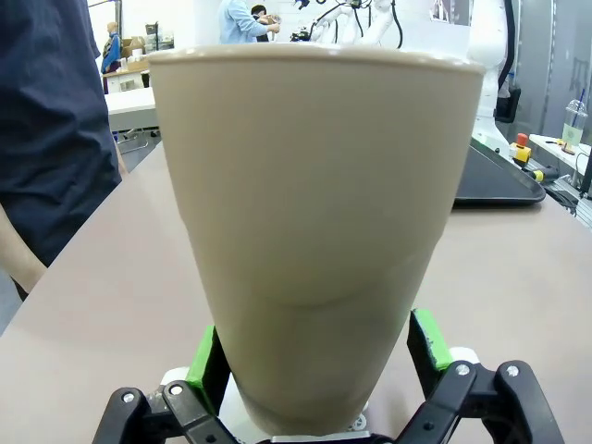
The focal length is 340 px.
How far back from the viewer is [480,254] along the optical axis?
0.27 meters

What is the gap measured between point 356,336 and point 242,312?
0.03 metres

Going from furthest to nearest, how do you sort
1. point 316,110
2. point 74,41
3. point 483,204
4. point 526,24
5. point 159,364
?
point 526,24, point 74,41, point 483,204, point 159,364, point 316,110

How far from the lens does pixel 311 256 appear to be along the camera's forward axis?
0.07m

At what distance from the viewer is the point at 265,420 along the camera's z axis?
0.12m

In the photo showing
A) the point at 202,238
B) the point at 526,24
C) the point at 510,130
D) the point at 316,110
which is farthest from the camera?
the point at 510,130

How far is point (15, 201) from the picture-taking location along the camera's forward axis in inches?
14.49

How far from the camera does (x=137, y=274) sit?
24.5 cm

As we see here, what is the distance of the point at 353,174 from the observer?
0.06 m

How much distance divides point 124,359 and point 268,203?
177mm

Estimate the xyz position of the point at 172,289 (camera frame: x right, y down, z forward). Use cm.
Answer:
(-9.1, 4.7, 23.3)

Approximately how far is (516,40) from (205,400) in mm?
4674

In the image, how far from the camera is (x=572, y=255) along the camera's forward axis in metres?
0.27

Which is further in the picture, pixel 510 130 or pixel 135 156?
pixel 510 130

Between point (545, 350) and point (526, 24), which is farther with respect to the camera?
point (526, 24)

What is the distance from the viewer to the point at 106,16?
4002 mm

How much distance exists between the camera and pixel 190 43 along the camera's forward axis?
10.290 ft

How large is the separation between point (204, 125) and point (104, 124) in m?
0.59

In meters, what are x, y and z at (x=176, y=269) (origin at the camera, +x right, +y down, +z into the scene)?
(-0.095, 0.035, 0.252)

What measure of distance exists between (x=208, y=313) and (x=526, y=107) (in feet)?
14.18

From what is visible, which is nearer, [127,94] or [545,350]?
[545,350]

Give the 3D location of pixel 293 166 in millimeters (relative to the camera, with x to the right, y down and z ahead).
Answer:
(0, -10, 57)

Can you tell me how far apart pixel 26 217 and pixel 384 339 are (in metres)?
0.52
